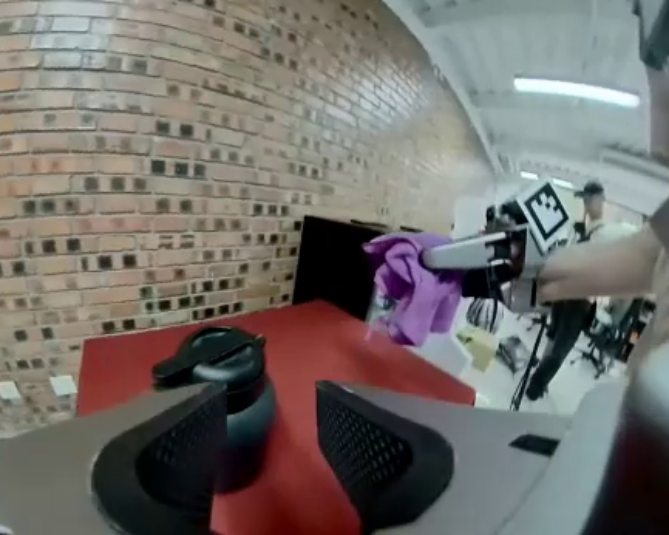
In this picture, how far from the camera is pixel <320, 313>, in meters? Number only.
0.827
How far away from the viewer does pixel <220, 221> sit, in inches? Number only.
29.8
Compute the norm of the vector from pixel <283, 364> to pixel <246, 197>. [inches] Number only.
24.1
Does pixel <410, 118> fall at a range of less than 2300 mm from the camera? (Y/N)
Y
